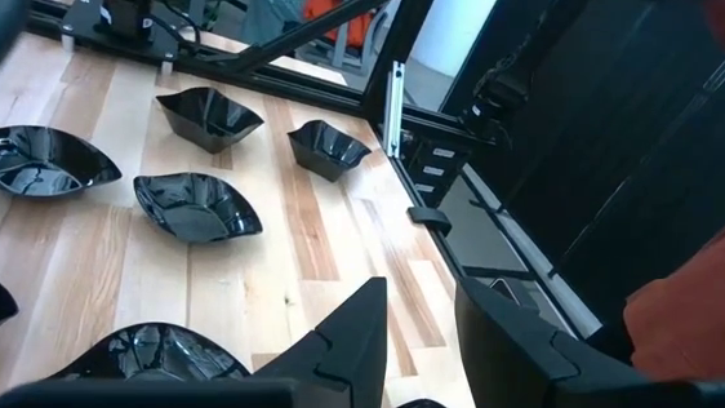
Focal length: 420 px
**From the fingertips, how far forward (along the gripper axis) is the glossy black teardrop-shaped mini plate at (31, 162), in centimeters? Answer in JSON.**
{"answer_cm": 23}

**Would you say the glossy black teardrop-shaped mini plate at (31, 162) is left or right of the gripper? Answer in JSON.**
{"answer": "left"}

